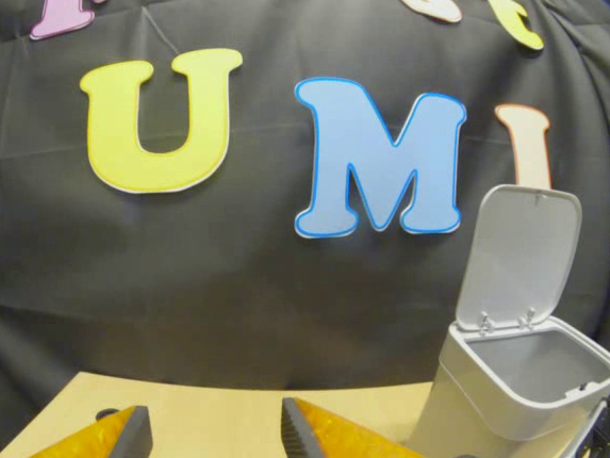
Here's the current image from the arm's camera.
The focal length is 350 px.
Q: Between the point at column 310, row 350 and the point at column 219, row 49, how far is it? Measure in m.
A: 0.709 m
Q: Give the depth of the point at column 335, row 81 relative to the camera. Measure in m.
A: 0.613 m
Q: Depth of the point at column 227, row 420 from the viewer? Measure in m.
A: 0.559 m
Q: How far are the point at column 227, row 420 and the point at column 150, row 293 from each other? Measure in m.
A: 0.332 m
